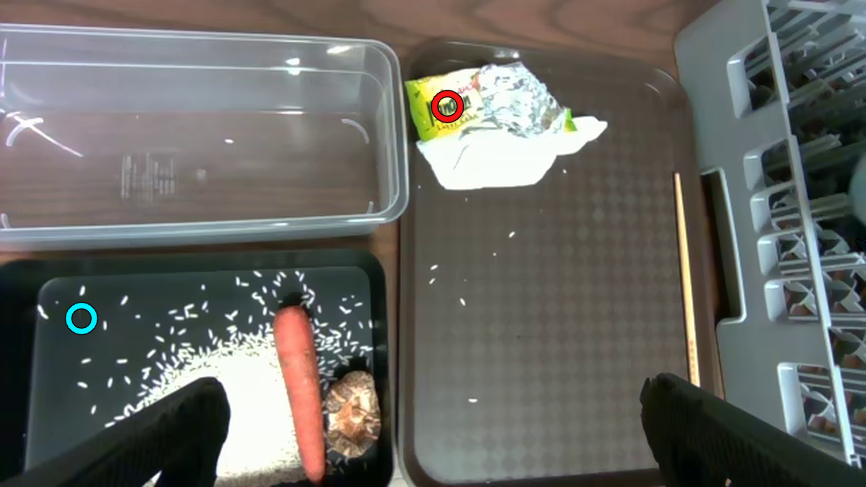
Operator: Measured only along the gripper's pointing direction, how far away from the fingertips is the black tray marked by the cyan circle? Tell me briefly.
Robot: Still 198 mm.
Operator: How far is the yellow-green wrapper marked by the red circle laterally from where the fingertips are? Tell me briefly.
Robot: Around 10 mm to the right.
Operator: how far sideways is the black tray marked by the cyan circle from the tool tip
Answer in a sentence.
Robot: It comes to 267 mm to the left.
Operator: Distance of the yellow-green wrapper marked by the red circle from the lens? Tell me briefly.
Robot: 401 mm.
